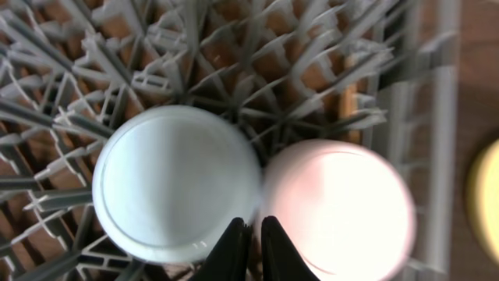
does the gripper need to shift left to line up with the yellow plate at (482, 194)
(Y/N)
N
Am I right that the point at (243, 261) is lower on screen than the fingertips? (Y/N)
Y.
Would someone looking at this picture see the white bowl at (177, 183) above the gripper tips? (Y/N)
Y.
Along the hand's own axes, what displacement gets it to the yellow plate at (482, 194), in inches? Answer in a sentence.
Move the gripper 10.8 inches to the right, 4.6 inches down and 6.7 inches forward.
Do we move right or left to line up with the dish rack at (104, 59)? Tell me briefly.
Going by the photo, left.
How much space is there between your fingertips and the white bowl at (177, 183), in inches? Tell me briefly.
I'd put it at 2.8 inches.
